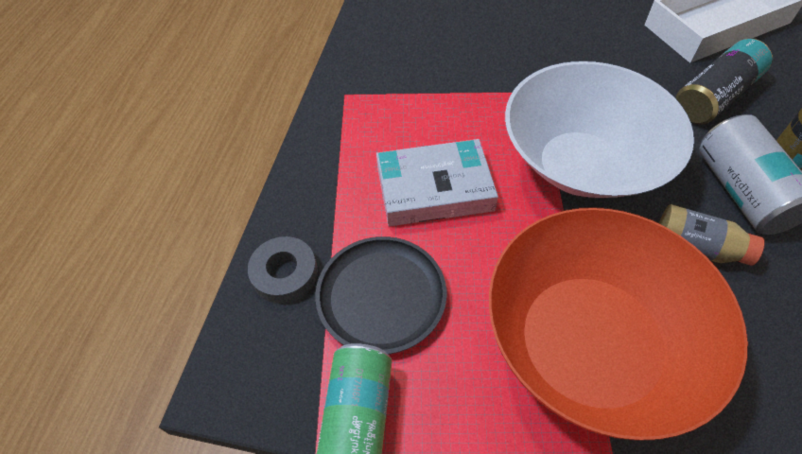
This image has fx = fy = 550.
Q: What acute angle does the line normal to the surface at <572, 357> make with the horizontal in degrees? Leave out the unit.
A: 90
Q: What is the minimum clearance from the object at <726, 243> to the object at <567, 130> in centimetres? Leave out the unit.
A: 2.6
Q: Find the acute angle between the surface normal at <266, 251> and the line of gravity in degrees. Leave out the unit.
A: 1
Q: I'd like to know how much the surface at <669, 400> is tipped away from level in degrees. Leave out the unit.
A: 52
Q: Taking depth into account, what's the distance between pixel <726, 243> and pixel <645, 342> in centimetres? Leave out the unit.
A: 13.1
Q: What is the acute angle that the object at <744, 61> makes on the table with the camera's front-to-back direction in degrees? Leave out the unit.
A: 50
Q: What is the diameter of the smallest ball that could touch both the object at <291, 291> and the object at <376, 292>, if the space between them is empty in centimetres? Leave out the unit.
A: 0.7
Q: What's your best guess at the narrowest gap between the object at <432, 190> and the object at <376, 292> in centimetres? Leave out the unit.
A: 2.1
